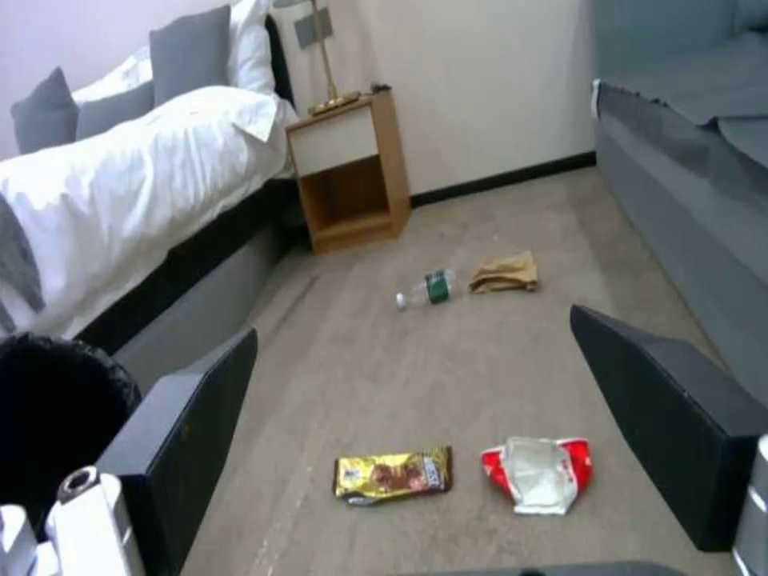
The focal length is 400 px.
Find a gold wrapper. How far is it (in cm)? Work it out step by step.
Position in the image: (393, 475)
Endpoints: (333, 483), (451, 470)
Apparent size = √((451 - 333)² + (483 - 470)²) = 119 px
True size ≈ 20.5 cm
Depth = focal length × true size / apparent size = 400 × 20.5 / 119 = 68.9 cm
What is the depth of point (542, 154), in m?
1.714
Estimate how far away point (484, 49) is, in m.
1.651
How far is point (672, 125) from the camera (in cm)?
71.0
